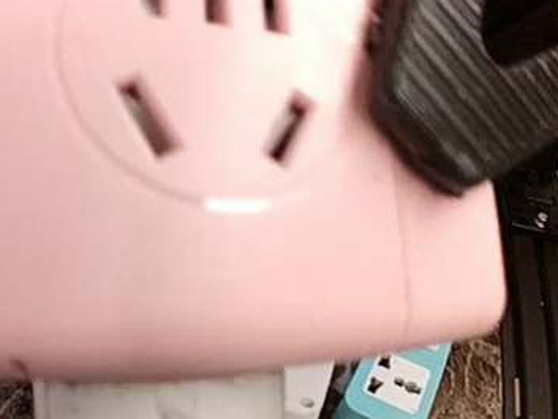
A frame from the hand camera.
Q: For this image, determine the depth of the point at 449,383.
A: 34.3 centimeters
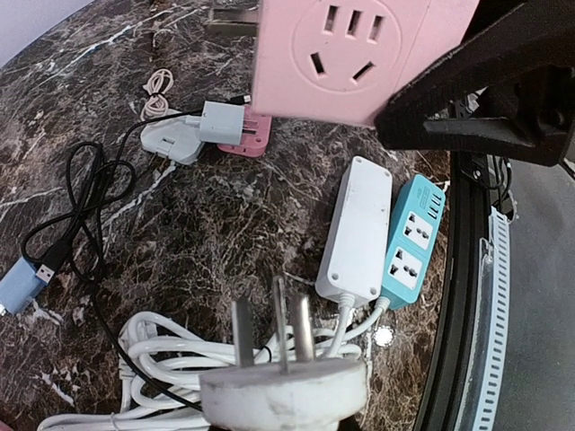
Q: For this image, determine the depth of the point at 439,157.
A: 41.3 centimeters
